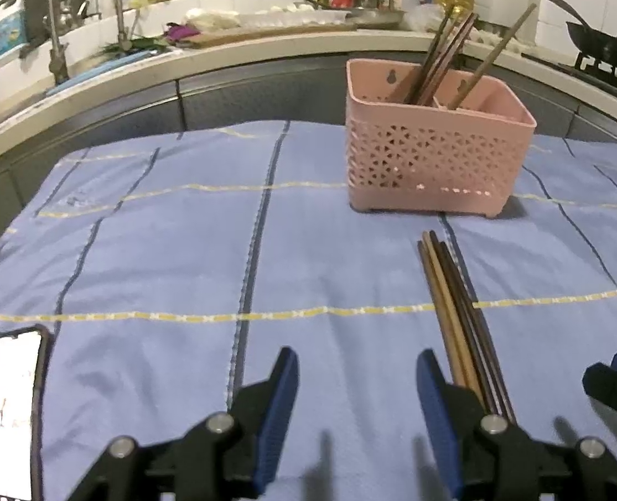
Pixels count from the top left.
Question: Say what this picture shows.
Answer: A gripper faces a blue-covered table with loose chopstick-like sticks and a pink basket holding more of them, with a kitchen counter behind.

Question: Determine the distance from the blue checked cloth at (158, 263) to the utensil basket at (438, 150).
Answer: That's roughly 24 cm.

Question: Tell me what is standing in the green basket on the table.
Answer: The basket is pink, not green, and it has a few chopstick-like sticks standing in it.

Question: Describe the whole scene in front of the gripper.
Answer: A table covered with a blue cloth with dark and yellow lines holds a pink perforated basket with a few sticks in it, and more chopstick-like sticks lie on the cloth nearby. Part of a phone-like device with a lit screen shows at the left edge, and dark gripper fingers reach in from the bottom. Behind the table is a cluttered kitchen counter with a faucet and a dark pan.

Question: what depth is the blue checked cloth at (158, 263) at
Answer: Roughly 26 cm from the viewpoint.

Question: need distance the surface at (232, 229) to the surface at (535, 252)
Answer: Just about 27 cm.

